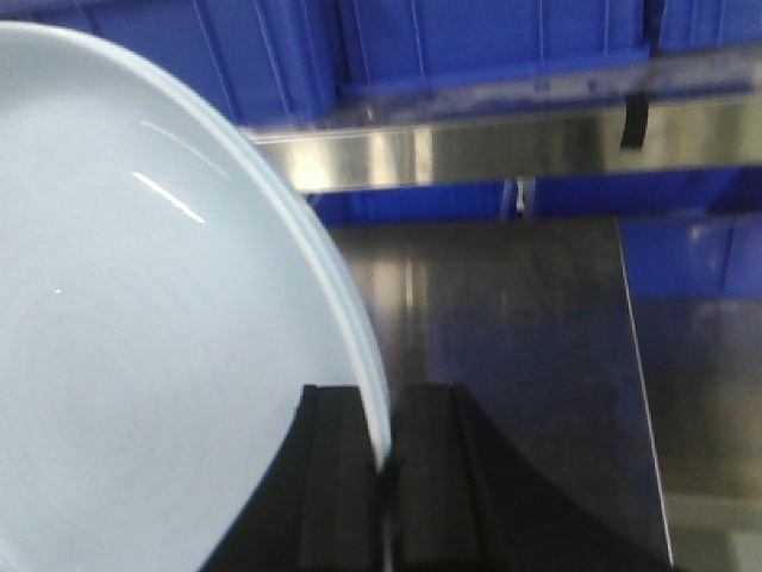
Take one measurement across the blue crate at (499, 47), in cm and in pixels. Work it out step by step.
Real span ≈ 30.1 cm
Endpoints: (347, 47), (643, 47)
Span in the image = 643 - 347 = 296 px
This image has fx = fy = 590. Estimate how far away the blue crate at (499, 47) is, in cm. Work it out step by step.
Distance from the camera = focal length × real span / span in the image = 590 × 30.1 / 296 = 60.0 cm
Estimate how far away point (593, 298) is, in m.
0.465
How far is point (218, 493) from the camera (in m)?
0.139
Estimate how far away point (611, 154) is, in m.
0.481
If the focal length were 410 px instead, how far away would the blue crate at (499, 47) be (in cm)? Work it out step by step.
Distance from the camera = focal length × real span / span in the image = 410 × 30.1 / 296 = 41.7 cm
